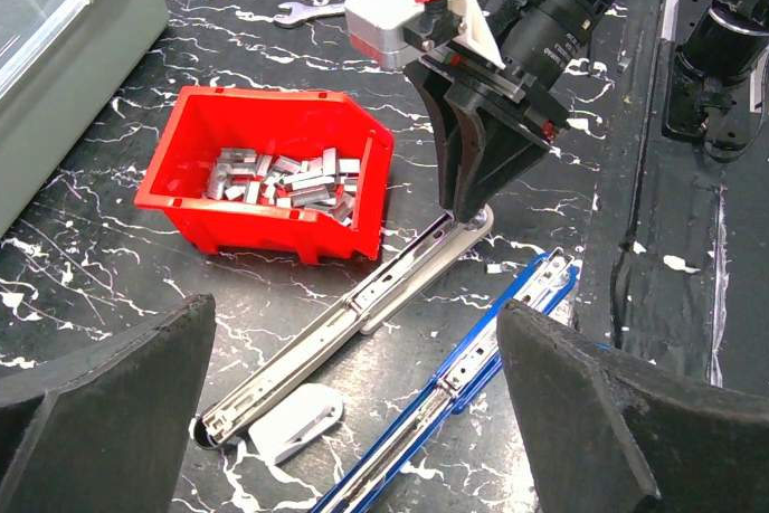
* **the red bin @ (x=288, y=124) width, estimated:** 128 mm
